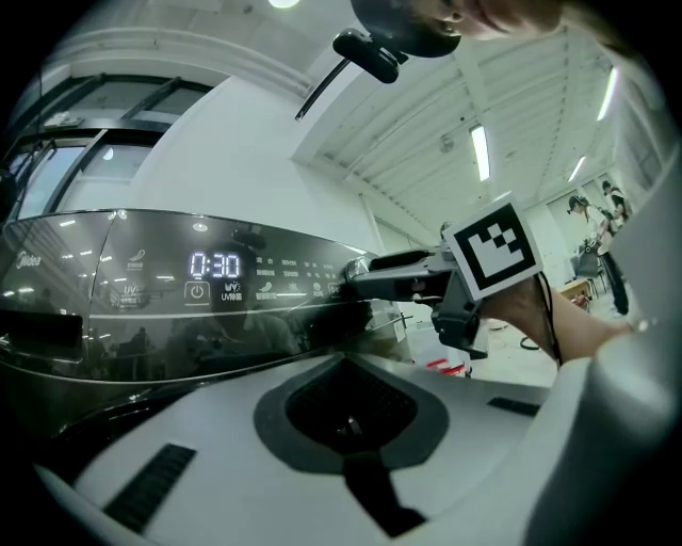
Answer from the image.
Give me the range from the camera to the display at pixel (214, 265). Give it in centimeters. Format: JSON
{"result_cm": 10}
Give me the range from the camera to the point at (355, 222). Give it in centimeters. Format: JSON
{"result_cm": 190}
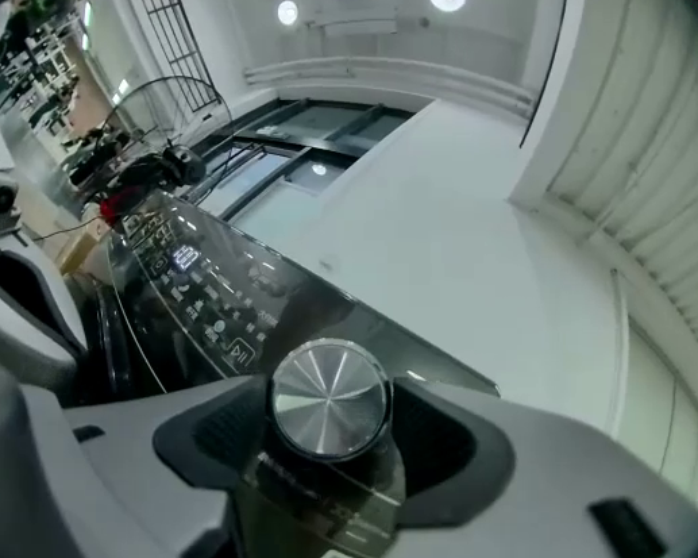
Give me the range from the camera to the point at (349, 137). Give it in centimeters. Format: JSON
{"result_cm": 262}
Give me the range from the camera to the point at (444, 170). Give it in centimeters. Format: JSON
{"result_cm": 146}
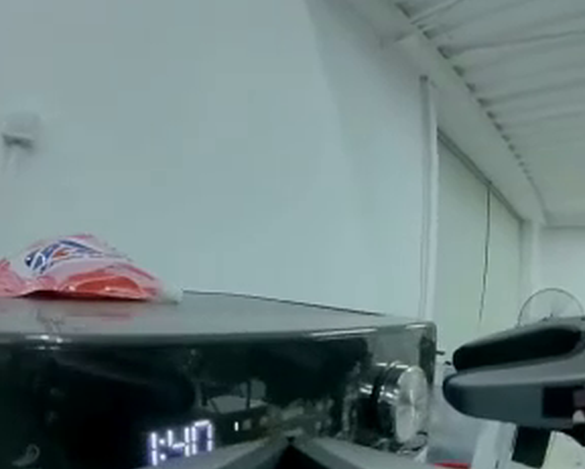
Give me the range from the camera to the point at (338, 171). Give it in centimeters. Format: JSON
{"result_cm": 128}
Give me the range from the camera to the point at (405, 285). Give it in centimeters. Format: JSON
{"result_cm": 156}
